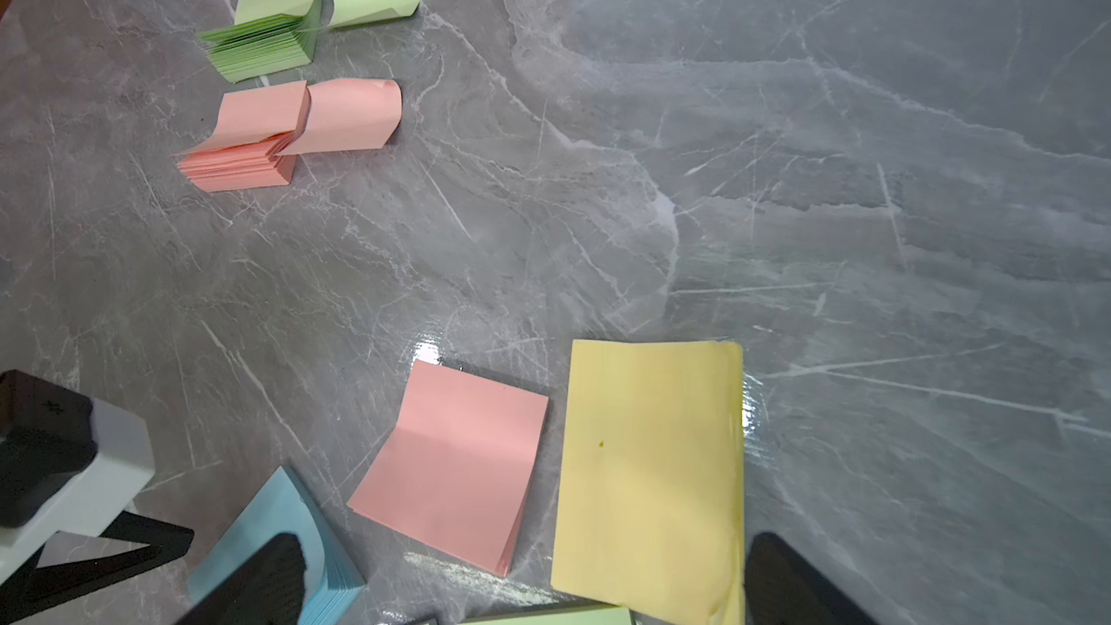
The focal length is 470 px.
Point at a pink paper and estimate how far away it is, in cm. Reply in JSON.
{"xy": [444, 484], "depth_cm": 22.2}
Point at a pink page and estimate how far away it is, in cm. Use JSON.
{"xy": [263, 113], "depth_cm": 34.4}
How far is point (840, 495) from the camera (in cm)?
19.1
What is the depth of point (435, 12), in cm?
33.5
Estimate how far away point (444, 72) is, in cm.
31.7
